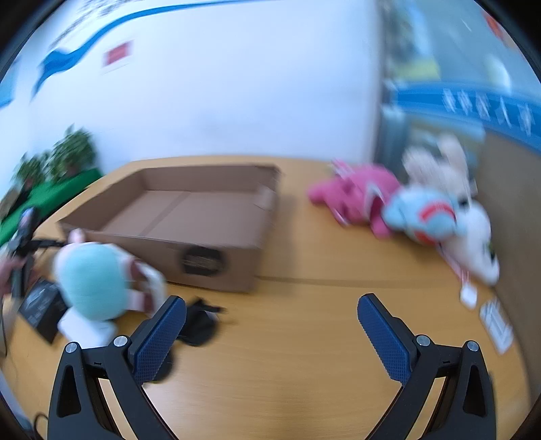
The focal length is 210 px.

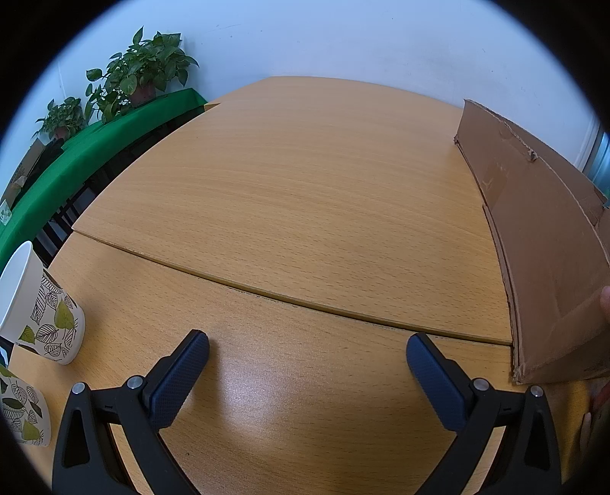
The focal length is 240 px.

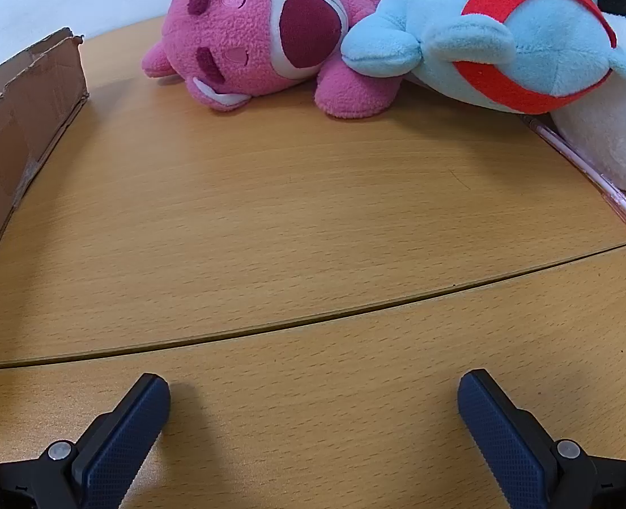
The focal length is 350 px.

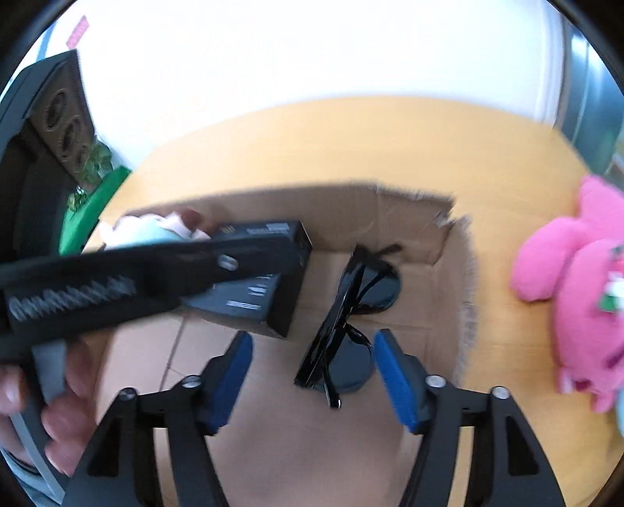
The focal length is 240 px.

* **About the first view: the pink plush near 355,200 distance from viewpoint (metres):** 0.404
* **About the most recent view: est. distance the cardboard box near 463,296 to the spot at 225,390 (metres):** 0.143
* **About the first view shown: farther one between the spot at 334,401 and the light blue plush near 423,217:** light blue plush near 423,217
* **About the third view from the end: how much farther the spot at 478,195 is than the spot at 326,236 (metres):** 0.048
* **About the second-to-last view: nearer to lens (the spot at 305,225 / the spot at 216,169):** spot at 305,225
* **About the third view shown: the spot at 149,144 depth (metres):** 0.213
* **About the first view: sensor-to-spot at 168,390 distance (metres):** 0.157
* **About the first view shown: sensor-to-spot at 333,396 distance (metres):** 0.162
